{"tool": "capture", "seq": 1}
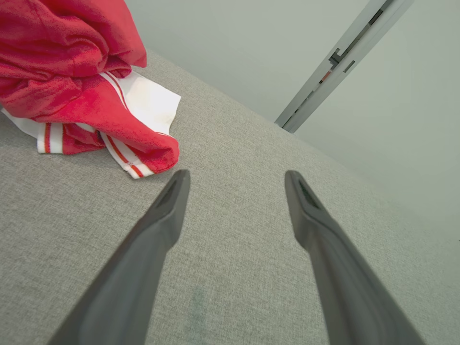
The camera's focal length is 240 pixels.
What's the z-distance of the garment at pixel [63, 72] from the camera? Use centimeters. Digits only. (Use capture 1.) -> 15.0
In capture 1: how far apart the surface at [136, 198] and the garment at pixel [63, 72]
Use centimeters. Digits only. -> 10.3
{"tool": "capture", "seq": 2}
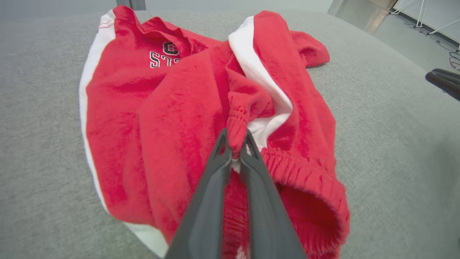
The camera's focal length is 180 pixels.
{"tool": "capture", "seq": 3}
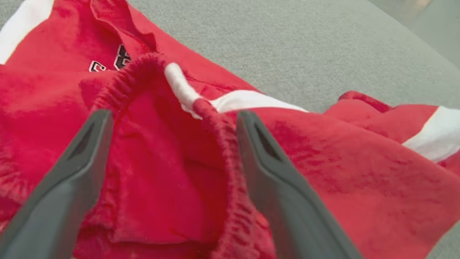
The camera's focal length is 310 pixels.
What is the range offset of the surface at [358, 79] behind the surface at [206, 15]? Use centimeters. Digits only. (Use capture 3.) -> 4.7
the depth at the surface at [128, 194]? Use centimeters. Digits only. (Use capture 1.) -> 19.1
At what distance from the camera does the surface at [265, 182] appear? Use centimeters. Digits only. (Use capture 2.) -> 7.0
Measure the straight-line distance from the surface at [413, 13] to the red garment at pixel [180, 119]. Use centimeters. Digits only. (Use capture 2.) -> 422.4
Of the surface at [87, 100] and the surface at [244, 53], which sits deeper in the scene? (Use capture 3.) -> surface at [244, 53]
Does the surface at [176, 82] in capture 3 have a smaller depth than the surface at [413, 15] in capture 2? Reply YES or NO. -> YES
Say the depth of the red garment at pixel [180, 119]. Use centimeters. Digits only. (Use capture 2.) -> 11.7
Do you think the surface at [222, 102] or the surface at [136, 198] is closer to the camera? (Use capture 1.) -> surface at [136, 198]
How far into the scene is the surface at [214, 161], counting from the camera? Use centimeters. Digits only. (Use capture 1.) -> 26.2
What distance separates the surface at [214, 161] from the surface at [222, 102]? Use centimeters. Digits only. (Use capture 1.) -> 15.4
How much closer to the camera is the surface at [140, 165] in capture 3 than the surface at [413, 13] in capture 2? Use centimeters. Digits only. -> 246.1
